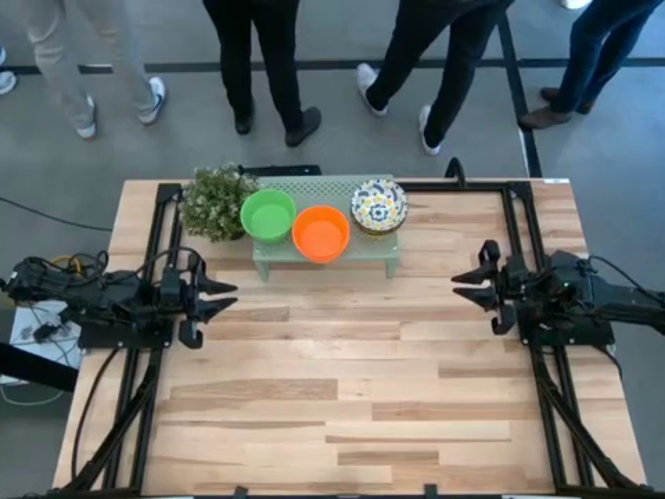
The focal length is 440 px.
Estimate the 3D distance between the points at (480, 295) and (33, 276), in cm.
88.3
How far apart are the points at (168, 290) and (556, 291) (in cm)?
70.8
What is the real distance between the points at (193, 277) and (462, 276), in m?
0.529
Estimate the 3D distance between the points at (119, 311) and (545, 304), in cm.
85.7
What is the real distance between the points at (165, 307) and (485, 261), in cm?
62.2
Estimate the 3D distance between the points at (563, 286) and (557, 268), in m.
0.039
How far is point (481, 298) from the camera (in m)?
0.867
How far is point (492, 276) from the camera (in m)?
0.882
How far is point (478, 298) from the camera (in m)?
0.867
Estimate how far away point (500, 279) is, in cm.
88.2
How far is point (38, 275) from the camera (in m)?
0.877
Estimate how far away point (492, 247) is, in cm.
88.9
